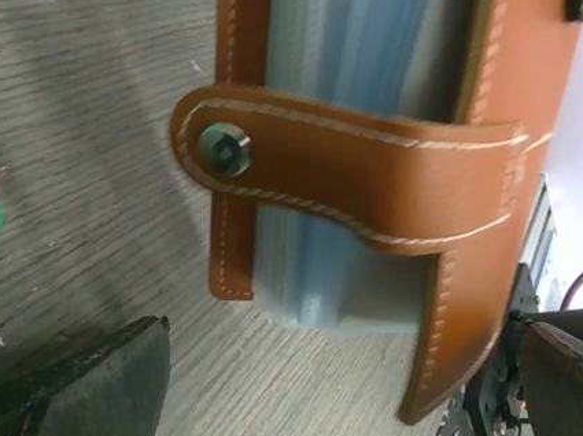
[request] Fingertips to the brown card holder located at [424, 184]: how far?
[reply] 5.9 cm
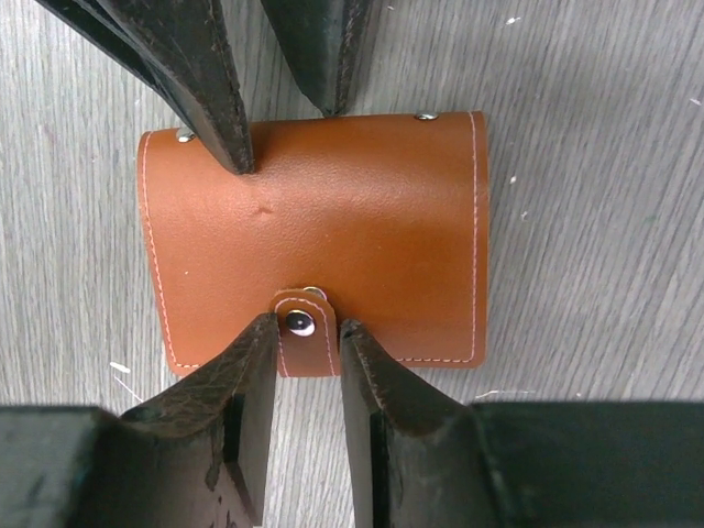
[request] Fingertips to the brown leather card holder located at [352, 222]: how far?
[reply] 3.6 cm
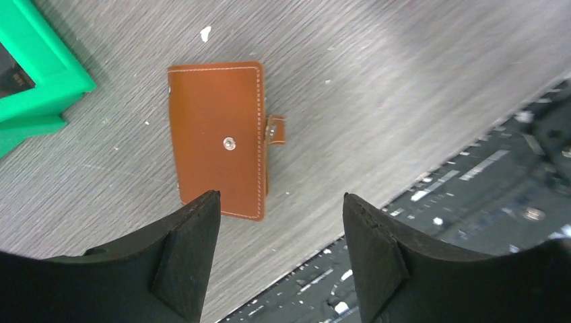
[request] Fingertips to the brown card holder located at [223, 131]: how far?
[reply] 7.0 cm
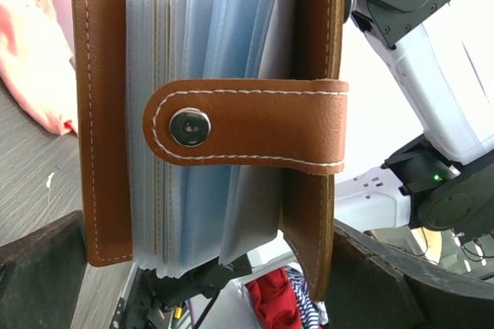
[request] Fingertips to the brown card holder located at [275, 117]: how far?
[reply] 7.2 cm
